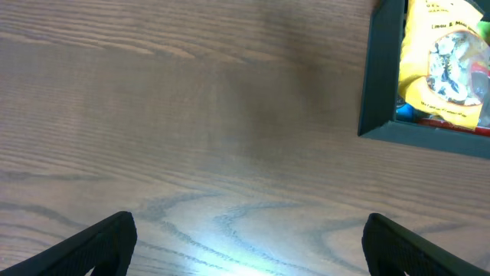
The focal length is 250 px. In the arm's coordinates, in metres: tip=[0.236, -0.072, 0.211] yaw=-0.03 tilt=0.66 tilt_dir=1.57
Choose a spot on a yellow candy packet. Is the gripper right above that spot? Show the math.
Yellow candy packet: at (445, 49)
Going straight down, the gripper lands at: (248, 201)
Offset right in the image ≈ 0.207 m
Offset up in the image ≈ 0.162 m
Image right, in the arm's axes = (cos(yaw), sin(yaw)) = (cos(-0.03), sin(-0.03)) = (1.000, -0.030)
Image up, in the arm's axes = (-sin(yaw), cos(yaw)) = (0.030, 1.000)
Move = offset right × image right + offset up × image up = 0.207 × (1.000, -0.030) + 0.162 × (0.030, 1.000) = (0.212, 0.156) m
Goal = tip + move = (0.236, -0.072) + (0.212, 0.156) = (0.448, 0.084) m
Distance to move = √(0.212² + 0.156²) = 0.263 m
Lined up (within 0.02 m)? 0.263 ≥ 0.02, so no
